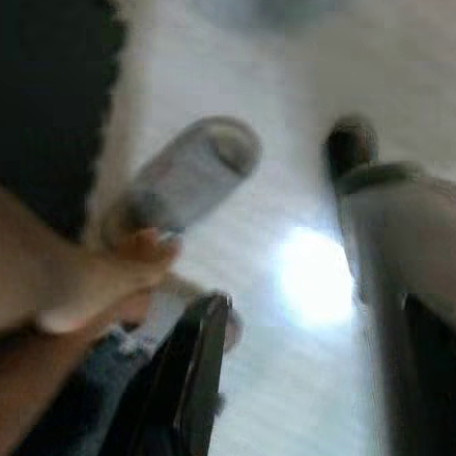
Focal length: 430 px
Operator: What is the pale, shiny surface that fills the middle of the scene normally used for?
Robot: It looks like a floor, which is used for walking and standing on.
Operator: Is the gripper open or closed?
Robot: Open
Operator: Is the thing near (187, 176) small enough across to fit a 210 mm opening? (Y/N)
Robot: Y
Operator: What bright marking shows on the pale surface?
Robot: A white glare of reflected light
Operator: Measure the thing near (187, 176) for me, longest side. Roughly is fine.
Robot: My estimate is 233 mm.
